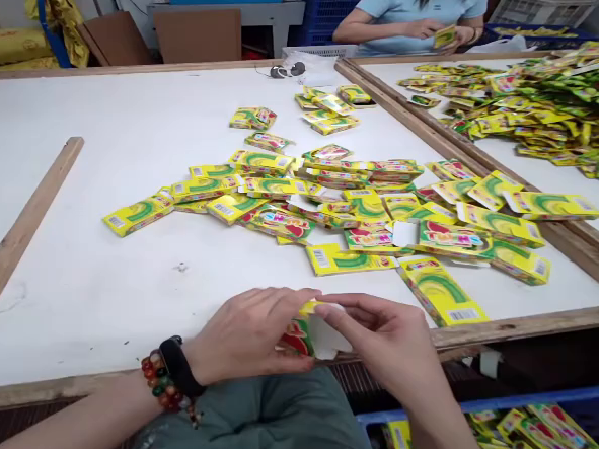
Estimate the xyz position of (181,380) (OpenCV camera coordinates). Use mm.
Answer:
(-105, 179, 286)

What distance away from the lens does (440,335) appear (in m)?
0.42

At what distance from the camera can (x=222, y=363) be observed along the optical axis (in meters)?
0.30

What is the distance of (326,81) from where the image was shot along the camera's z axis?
0.99m

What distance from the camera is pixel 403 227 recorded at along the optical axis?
512mm

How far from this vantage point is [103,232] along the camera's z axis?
47.0 centimetres

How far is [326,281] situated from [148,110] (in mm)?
702

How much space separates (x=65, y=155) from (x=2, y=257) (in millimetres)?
317

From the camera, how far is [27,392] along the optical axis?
305 mm

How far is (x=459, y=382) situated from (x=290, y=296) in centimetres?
103.4

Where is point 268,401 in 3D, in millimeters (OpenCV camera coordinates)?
(-56, 363, 547)

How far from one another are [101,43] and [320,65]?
166.7cm

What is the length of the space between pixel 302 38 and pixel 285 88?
1.94 meters

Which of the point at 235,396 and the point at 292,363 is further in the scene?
the point at 235,396

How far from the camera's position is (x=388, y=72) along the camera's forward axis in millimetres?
1570

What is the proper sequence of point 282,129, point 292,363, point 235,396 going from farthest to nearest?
point 282,129 → point 235,396 → point 292,363

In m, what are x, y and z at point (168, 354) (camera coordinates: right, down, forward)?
(-0.123, 0.159, 0.298)

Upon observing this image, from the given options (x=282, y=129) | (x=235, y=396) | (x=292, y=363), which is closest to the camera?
(x=292, y=363)

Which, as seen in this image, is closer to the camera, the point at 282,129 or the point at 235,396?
the point at 235,396

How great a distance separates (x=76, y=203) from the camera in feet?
1.67

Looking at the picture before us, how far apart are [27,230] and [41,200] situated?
3.30 inches

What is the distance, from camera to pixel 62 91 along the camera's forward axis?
2.488ft
